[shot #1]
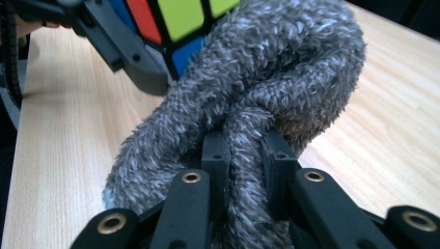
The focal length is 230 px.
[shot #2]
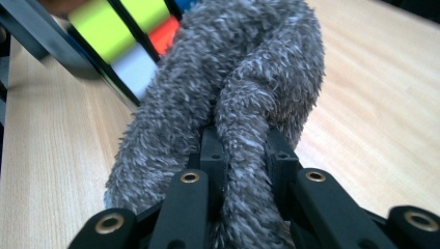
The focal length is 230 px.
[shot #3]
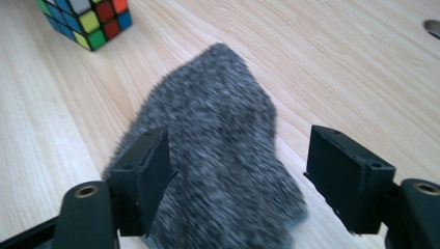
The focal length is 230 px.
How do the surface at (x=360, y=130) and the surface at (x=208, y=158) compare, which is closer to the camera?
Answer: the surface at (x=208, y=158)
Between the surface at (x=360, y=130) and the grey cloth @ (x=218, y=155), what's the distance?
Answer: about 5.3 inches
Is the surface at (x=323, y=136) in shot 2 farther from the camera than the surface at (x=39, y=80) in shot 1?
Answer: nope
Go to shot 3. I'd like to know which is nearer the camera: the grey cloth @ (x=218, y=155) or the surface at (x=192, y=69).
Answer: the grey cloth @ (x=218, y=155)
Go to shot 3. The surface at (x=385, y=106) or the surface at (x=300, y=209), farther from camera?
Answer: the surface at (x=385, y=106)
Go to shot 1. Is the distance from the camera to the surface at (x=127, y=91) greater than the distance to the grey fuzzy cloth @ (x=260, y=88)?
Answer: yep
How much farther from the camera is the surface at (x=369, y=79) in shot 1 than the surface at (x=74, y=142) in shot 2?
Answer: 3.4 inches
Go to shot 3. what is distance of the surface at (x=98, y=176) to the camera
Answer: about 6.2 inches
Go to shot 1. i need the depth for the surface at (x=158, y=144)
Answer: about 3.4 inches
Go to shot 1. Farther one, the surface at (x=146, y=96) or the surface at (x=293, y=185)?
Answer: the surface at (x=146, y=96)
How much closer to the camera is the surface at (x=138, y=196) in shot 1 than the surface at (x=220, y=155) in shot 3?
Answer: 3.3 inches
